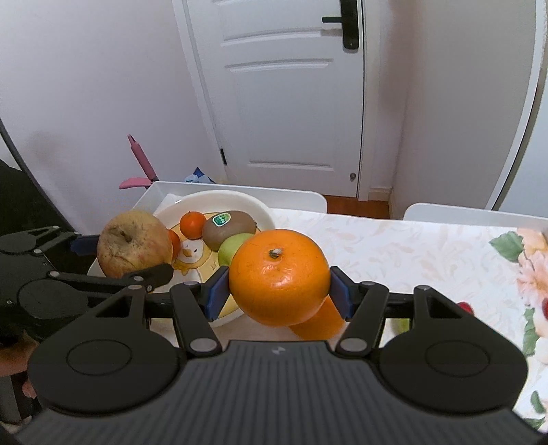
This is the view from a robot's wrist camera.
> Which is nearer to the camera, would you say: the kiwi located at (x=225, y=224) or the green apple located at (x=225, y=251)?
The green apple
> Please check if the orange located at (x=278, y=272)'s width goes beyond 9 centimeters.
No
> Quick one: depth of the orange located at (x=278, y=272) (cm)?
Approx. 11.4 centimeters
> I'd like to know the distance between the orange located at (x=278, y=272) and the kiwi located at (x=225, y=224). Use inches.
Approx. 7.3 inches
